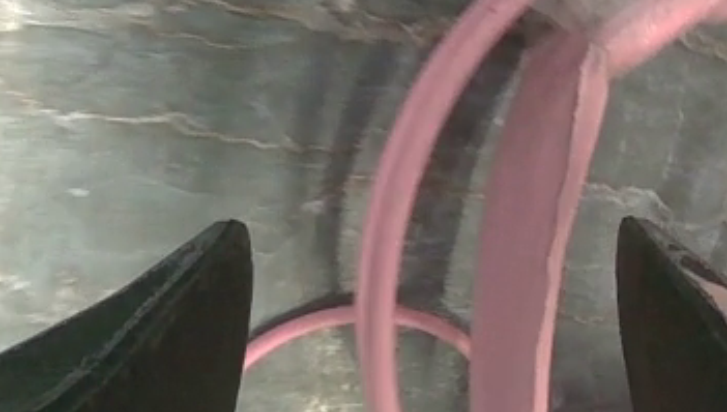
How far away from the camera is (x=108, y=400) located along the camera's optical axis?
0.299 ft

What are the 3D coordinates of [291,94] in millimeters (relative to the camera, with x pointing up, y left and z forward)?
(24, 15, 188)

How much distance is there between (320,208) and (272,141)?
0.02 meters

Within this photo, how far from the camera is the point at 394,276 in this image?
203mm

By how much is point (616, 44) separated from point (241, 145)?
8.1 cm

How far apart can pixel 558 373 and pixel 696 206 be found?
5.4 cm

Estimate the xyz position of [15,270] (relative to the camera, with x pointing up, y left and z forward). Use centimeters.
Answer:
(-1.3, 7.0, 19.1)

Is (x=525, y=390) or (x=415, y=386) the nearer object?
(x=525, y=390)

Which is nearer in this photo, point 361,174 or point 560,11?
point 560,11

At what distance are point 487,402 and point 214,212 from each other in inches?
2.72

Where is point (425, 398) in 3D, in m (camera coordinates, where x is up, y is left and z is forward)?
(-0.046, -0.015, 0.219)

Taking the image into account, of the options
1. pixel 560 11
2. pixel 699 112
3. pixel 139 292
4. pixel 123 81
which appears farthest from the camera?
pixel 699 112

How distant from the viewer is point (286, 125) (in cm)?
19.0

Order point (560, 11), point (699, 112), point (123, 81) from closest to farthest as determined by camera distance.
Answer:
1. point (560, 11)
2. point (123, 81)
3. point (699, 112)

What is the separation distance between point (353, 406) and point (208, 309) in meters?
0.10

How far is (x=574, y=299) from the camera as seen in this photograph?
0.714ft

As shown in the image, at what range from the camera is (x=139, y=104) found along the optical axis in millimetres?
184

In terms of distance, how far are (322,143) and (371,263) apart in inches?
1.16

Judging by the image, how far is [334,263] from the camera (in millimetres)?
203

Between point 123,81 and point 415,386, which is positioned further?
point 415,386

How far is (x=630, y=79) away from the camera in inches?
7.91

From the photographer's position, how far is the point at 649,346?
0.12 meters

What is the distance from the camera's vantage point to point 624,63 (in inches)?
6.08
